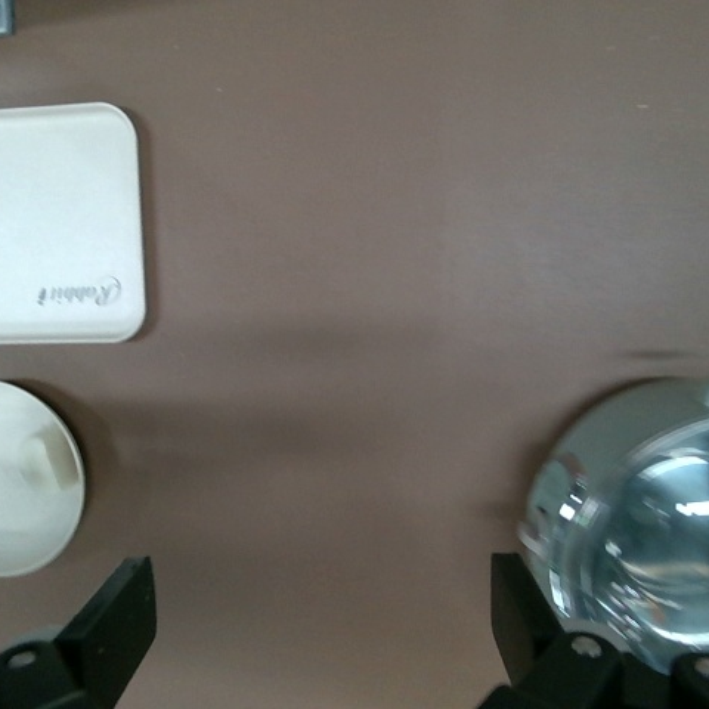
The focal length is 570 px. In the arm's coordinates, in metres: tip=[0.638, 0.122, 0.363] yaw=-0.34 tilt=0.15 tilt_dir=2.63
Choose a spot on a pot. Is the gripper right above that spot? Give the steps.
Pot: pixel (677, 525)
Going straight down, the gripper lands at: (403, 386)
Gap right in the image ≈ 0.225 m
Gap up in the image ≈ -0.106 m
Image right, in the arm's axes = (cos(yaw), sin(yaw)) = (cos(-0.34), sin(-0.34)) = (0.943, -0.333)
Image up, in the arm's axes = (-sin(yaw), cos(yaw)) = (0.333, 0.943)
Move = gap right * image right + gap up * image up = 0.225 * (0.943, -0.333) + (-0.106) * (0.333, 0.943) = (0.177, -0.175) m
Goal = tip + move = (0.638, 0.122) + (0.177, -0.175) = (0.815, -0.053) m
Length of the move = sqrt(0.177^2 + (-0.175)^2) = 0.249 m
Lined up (within 0.02 m)? 0.249 >= 0.02, so no
